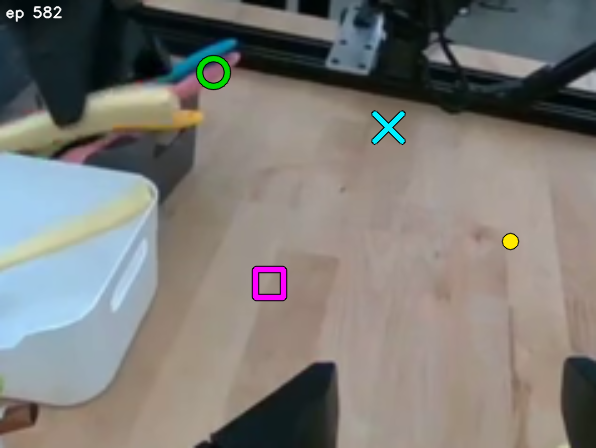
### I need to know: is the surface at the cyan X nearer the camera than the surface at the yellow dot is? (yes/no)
No.

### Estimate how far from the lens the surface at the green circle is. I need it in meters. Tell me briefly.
I'd estimate 0.493 m.

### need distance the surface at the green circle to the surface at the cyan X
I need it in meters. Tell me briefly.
Somewhere around 0.224 m.

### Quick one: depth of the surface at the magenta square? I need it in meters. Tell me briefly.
It's about 0.465 m away.

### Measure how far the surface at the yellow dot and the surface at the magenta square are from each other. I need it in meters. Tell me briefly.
roughly 0.214 m

